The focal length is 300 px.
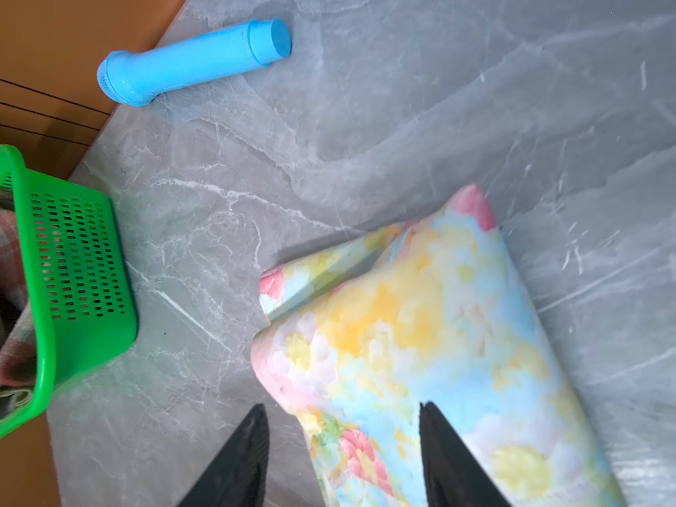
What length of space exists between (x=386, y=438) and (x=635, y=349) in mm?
130

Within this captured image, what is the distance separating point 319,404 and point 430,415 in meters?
0.123

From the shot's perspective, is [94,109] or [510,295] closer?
[510,295]

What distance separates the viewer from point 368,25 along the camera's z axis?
207 mm

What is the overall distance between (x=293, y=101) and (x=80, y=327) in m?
0.293

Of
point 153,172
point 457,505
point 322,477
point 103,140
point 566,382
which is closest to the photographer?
point 457,505

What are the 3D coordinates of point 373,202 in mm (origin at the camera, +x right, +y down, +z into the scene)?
(25, -33, 209)

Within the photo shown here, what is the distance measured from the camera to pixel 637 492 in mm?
143

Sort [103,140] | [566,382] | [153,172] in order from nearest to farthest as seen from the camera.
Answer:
[566,382]
[153,172]
[103,140]

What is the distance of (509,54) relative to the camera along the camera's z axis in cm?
16.4

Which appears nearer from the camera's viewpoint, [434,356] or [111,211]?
[434,356]

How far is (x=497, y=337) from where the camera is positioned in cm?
13.7

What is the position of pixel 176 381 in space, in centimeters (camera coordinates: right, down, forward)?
(-17.4, 12.8, 33.2)

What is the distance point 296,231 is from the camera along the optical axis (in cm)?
24.4

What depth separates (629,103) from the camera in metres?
0.139

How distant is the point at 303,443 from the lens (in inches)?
9.64

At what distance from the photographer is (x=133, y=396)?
0.381m

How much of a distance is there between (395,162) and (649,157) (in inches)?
4.92

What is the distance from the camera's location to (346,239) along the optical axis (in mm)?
221

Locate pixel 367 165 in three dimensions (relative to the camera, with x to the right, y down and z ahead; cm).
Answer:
(2.1, -5.8, 21.0)

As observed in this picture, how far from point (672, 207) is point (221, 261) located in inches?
12.07

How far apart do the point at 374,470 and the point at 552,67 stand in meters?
0.236
